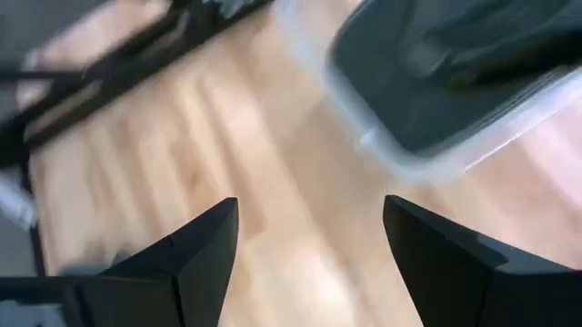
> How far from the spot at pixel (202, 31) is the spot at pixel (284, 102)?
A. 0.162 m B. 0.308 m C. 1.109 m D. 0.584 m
A
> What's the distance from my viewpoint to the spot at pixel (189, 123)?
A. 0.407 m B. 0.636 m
A
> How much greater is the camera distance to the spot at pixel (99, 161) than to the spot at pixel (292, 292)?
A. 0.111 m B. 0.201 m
A
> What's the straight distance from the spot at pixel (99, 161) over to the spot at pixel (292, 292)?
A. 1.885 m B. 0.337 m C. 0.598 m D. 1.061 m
B
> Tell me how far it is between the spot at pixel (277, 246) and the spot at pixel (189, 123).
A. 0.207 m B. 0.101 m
A
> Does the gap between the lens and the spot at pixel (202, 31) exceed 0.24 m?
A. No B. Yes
B
